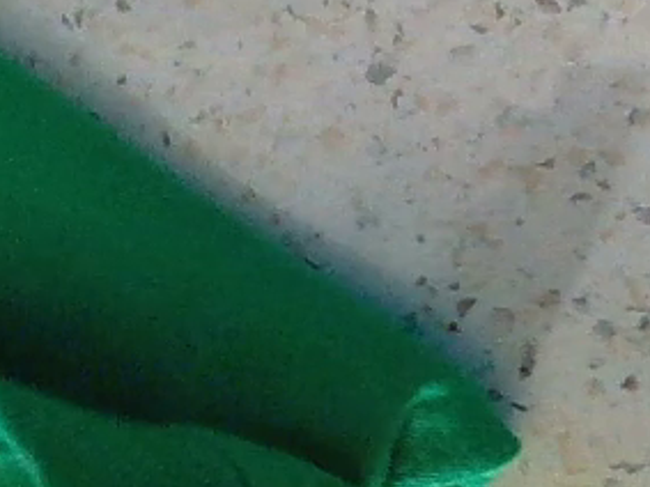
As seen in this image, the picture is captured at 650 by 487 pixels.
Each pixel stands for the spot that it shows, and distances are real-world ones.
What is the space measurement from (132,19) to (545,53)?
5.9 centimetres

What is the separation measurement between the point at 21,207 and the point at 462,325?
6.5 centimetres

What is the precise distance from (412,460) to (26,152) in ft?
0.230

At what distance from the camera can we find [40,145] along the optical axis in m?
0.131

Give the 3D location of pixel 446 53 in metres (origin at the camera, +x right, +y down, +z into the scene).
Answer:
(0.016, -0.025, 0.117)

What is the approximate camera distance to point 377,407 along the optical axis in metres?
0.118

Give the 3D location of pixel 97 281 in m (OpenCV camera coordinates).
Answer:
(-0.032, 0.005, 0.129)

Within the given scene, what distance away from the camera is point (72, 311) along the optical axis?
0.131 m

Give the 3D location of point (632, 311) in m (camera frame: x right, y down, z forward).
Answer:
(0.039, 0.009, 0.114)

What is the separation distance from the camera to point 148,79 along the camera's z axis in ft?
0.425

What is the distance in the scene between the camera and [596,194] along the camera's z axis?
113 mm

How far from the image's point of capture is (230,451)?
0.374ft

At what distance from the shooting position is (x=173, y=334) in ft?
0.415

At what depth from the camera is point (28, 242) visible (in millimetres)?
132

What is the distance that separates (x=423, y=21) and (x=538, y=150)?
0.023 meters

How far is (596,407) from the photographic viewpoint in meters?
0.116

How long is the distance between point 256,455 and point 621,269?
0.052 meters
